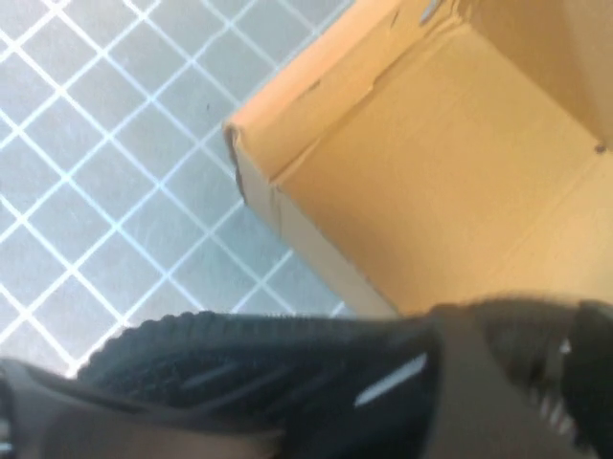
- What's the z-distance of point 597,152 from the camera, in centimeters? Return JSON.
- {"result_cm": 39.4}
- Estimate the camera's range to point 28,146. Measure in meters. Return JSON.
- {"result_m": 0.395}
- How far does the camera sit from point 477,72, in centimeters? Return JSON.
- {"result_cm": 40.8}
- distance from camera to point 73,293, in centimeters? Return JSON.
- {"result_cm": 37.6}
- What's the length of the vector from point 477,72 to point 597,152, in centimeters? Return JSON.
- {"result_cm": 9.8}
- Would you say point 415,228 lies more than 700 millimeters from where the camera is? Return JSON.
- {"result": false}
